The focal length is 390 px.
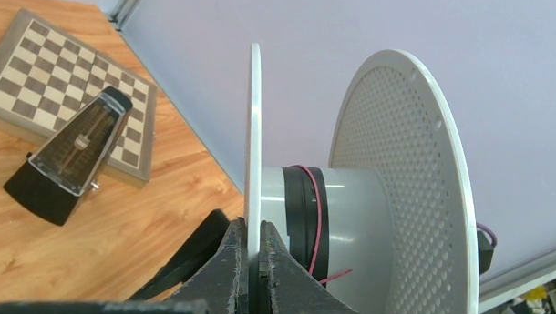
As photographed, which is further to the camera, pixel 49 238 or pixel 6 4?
pixel 6 4

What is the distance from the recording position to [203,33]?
0.946m

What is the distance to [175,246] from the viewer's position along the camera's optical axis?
0.660 m

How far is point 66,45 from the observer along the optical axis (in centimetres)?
73.5

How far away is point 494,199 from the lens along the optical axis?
2.543 ft

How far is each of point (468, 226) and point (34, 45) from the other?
766 mm

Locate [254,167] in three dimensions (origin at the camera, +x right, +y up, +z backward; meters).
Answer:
(-0.007, -0.003, -0.121)

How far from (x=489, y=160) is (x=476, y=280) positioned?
735 millimetres

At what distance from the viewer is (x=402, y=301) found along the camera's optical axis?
14.9 cm

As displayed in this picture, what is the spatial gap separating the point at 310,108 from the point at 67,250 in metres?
0.565

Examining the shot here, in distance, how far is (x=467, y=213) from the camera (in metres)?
0.118

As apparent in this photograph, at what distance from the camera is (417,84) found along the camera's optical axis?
15.6cm

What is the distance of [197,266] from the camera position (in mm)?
354

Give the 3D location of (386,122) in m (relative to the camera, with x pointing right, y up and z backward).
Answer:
(0.048, 0.015, -0.179)

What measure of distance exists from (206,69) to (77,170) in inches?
20.78

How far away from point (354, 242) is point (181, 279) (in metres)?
0.232

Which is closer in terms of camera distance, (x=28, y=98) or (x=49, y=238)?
(x=49, y=238)

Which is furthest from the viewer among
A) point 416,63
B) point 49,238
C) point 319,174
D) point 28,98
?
point 28,98

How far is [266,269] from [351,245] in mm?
78

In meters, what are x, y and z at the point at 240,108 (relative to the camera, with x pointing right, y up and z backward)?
(-0.092, 0.115, -0.952)

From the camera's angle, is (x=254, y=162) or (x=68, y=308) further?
(x=254, y=162)

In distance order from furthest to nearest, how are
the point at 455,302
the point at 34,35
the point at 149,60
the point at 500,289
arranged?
the point at 149,60 → the point at 500,289 → the point at 34,35 → the point at 455,302

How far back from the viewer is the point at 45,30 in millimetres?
716
